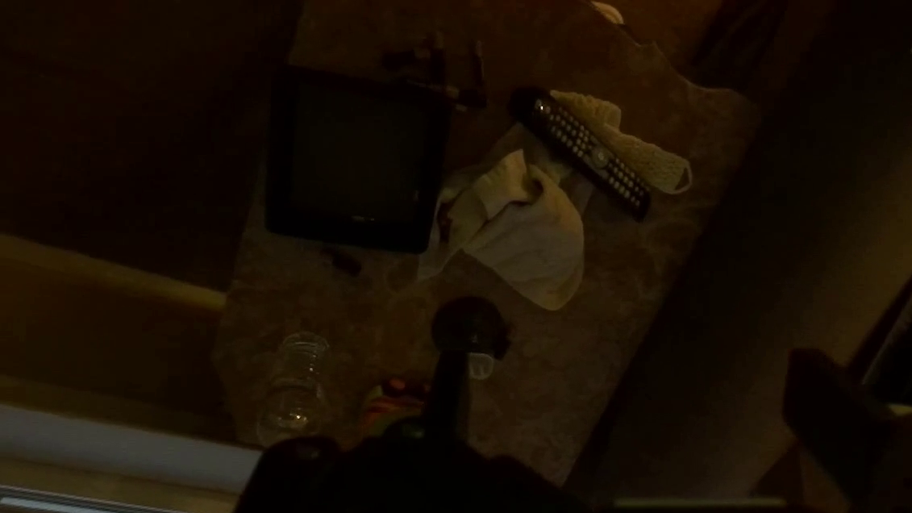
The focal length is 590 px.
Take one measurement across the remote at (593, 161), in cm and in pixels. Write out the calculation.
Physical size ≈ 20.9 cm
Endpoints: (515, 91), (647, 209)
Size in pixels = √((647 - 515)² + (209 - 91)²) = 177 px
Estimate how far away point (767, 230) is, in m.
0.70
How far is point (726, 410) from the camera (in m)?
0.74
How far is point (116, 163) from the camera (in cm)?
114.8
